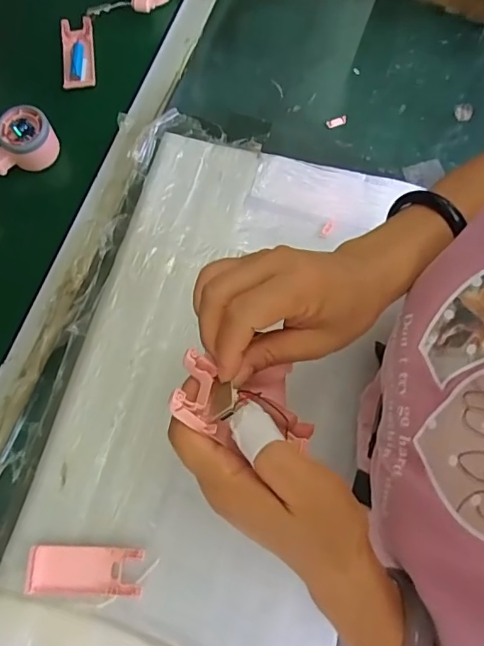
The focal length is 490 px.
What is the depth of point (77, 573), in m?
0.448
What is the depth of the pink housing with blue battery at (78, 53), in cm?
62.9
